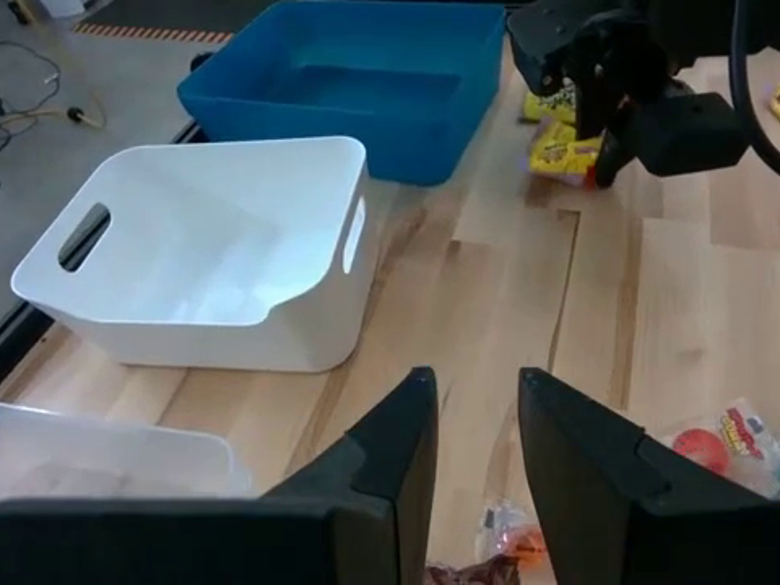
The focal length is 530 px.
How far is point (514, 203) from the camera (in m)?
0.403
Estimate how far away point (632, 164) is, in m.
0.413
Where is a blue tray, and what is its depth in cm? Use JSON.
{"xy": [372, 72], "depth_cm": 56.4}
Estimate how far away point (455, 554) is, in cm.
25.4
